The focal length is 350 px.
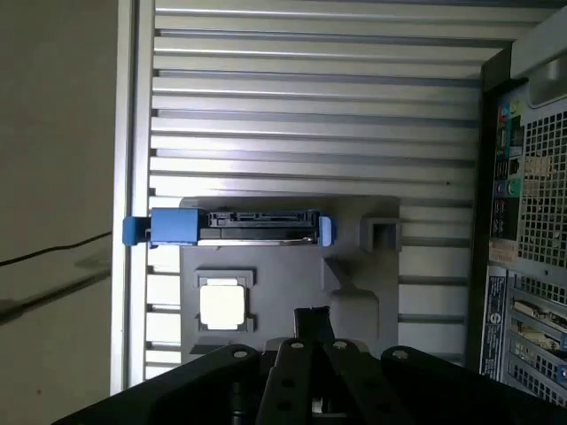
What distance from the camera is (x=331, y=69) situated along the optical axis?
344 mm

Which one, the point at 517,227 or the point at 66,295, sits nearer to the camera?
the point at 517,227

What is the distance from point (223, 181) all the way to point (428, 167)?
203mm

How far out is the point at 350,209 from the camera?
0.342 m

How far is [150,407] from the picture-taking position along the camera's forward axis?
0.075 m

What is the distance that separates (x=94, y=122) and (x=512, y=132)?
1.239 metres

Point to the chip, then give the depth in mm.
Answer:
(221,306), 334 mm

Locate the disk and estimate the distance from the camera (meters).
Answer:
(256, 220), 0.201 meters

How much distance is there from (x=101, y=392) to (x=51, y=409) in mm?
184

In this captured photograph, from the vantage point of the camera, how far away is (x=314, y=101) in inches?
13.59

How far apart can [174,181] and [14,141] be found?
1.191m

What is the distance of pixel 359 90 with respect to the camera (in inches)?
13.53

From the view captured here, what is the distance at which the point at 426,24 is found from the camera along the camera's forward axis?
34.0 centimetres

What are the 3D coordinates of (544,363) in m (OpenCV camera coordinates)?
(0.199, 0.111, 0.264)

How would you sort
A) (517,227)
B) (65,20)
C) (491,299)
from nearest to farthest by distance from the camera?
1. (517,227)
2. (491,299)
3. (65,20)

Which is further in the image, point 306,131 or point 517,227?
point 306,131

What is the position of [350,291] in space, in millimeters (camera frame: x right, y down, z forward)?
(41, 45, 213)

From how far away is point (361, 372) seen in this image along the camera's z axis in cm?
9.0

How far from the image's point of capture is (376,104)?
13.52 inches
